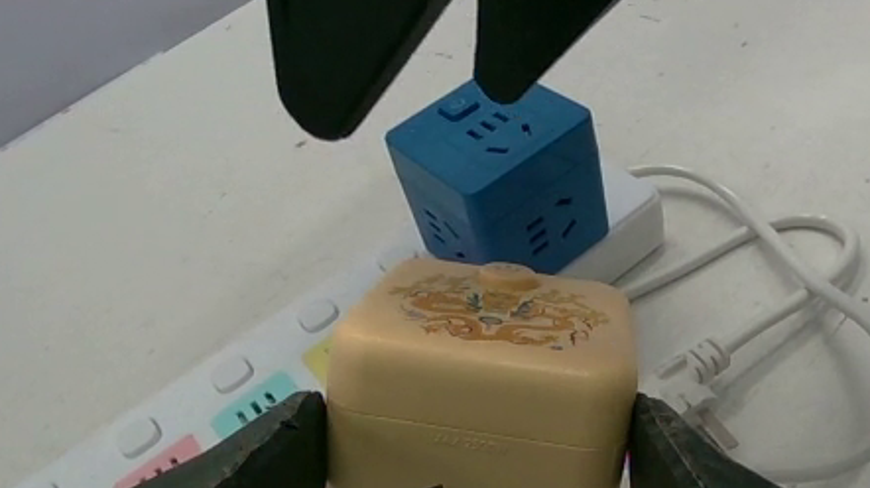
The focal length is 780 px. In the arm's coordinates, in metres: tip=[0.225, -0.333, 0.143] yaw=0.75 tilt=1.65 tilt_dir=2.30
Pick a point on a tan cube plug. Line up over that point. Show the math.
Tan cube plug: at (479, 388)
Where the gripper would land: (479, 414)
Error right in the picture: about 0.004 m
Error up in the picture: about -0.006 m (measured in the arm's xy plane; from this camera angle, the point appears above the landing spot)
Picture right, in the arm's axes = (cos(yaw), sin(yaw)) = (cos(0.75), sin(0.75)) = (0.732, 0.682)
Picture up, in the arm's axes = (-sin(yaw), cos(yaw)) = (-0.682, 0.732)
Move = error right * picture right + error up * picture up = 0.004 * (0.732, 0.682) + (-0.006) * (-0.682, 0.732) = (0.007, -0.002) m
Target = tip + move = (0.225, -0.333) + (0.007, -0.002) = (0.232, -0.335) m
Distance to move = sqrt(0.007^2 + (-0.002)^2) = 0.007 m
Lined up before the move (within 0.02 m)? 0.007 < 0.02, so yes
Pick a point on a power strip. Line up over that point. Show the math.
Power strip: at (274, 361)
Where the gripper would land: (479, 414)
Error right in the picture: about -0.109 m
Error up in the picture: about 0.115 m
Picture right, in the arm's axes = (cos(yaw), sin(yaw)) = (cos(0.75), sin(0.75)) = (0.732, 0.682)
Picture up, in the arm's axes = (-sin(yaw), cos(yaw)) = (-0.682, 0.732)
Move = error right * picture right + error up * picture up = -0.109 * (0.732, 0.682) + 0.115 * (-0.682, 0.732) = (-0.158, 0.010) m
Target = tip + move = (0.225, -0.333) + (-0.158, 0.010) = (0.067, -0.323) m
Distance to move = sqrt((-0.158)^2 + 0.010^2) = 0.158 m
Lined up before the move (within 0.02 m)? 0.158 >= 0.02, so no
